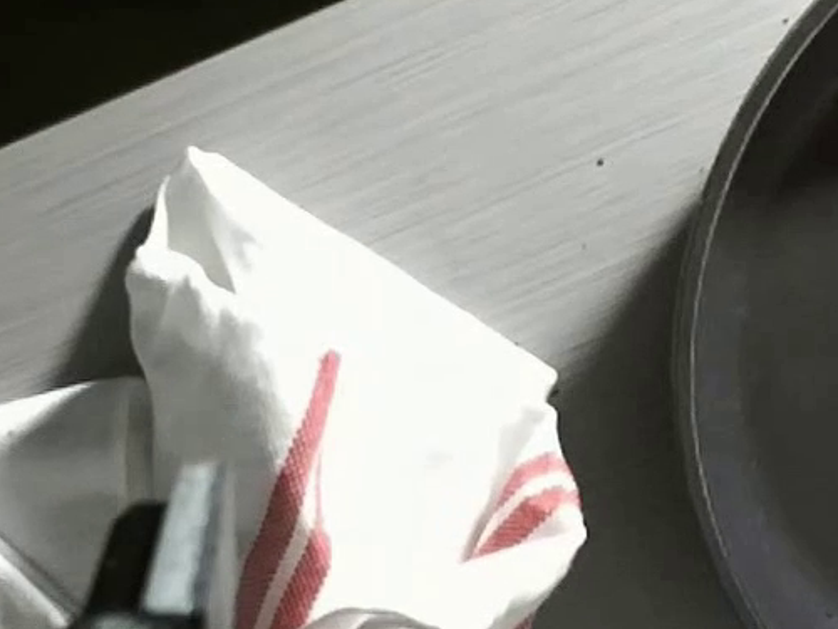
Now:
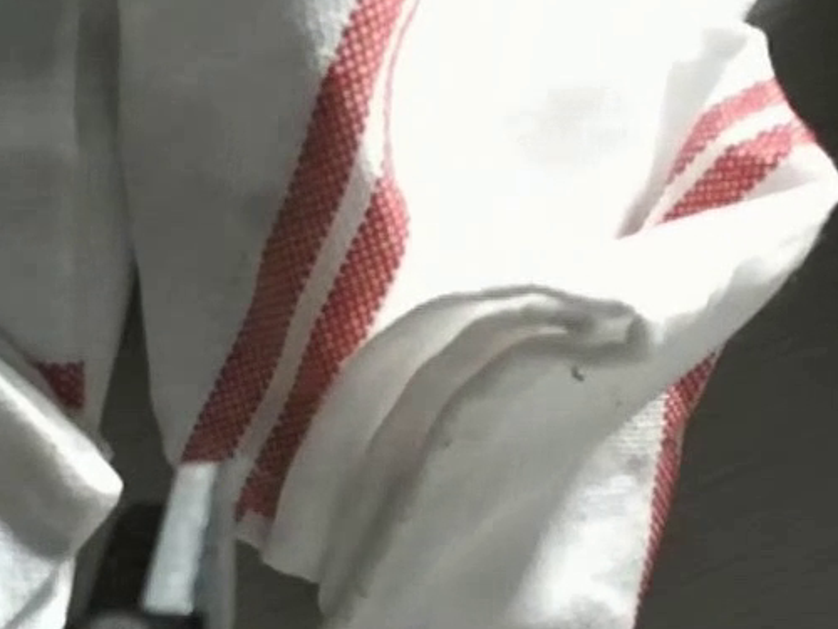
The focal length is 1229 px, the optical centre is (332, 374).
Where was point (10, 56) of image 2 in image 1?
[84, 432]
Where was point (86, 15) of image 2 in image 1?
[132, 405]
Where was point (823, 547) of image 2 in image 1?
out of view
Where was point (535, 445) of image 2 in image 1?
out of view
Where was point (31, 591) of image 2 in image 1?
out of view
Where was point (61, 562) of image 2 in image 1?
out of view
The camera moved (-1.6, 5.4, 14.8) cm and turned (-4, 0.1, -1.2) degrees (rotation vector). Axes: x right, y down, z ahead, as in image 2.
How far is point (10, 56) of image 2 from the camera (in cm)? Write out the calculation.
Match in image 1: (84, 432)
Lens distortion: small
Corrected for the turn = (84, 432) rotated by (4, -0.1, 1.2) degrees = (82, 341)
Shift in y = 341 - 56 = 285 px
Pixels from centre = 341 - 374 = -33 px
Depth = (focal length * move down - pixels from centre * move ahead) / shift = (1229 * 5.4 - (-33) * 14.8) / 285 = (6636.6 - (-488.4)) / 285 = 7125 / 285 = 25.0 cm
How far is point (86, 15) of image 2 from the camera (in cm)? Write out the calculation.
Match in image 1: (132, 405)
Lens distortion: small
Corrected for the turn = (132, 405) rotated by (4, -0.1, 1.2) degrees = (130, 315)
Shift in y = 315 - 15 = 300 px
Pixels from centre = 315 - 374 = -59 px
Depth = (focal length * move down - pixels from centre * move ahead) / shift = (1229 * 5.4 - (-59) * 14.8) / 300 = (6636.6 - (-873.2)) / 300 = 7509.8 / 300 = 25.0 cm
